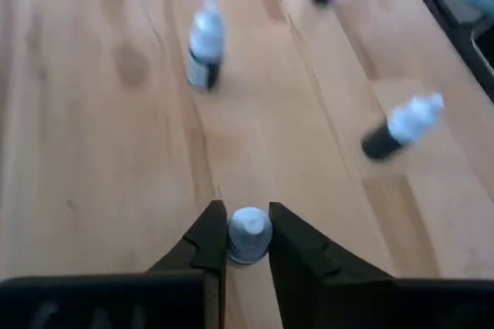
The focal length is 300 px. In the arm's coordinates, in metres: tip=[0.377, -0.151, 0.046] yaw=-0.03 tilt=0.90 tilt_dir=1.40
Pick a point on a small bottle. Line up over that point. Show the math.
Small bottle: at (248, 235)
Going straight down, the gripper lands at: (236, 247)
Error right in the image ~ -0.007 m (measured parallel to the ground, though from here the point appears right of the landing spot)
Error up in the image ~ -0.012 m (measured parallel to the ground, though from here the point appears above the landing spot)
Image right, in the arm's axes = (cos(yaw), sin(yaw)) = (cos(-0.03), sin(-0.03)) = (1.000, -0.030)
Image up, in the arm's axes = (-sin(yaw), cos(yaw)) = (0.030, 1.000)
Move = error right * image right + error up * image up = -0.007 * (1.000, -0.030) + (-0.012) * (0.030, 1.000) = (-0.007, -0.012) m
Goal = tip + move = (0.377, -0.151) + (-0.007, -0.012) = (0.370, -0.163) m
Distance to move = sqrt((-0.007)**2 + (-0.012)**2) = 0.014 m
Lined up before moving (within 0.02 m)? 0.014 < 0.02, so yes
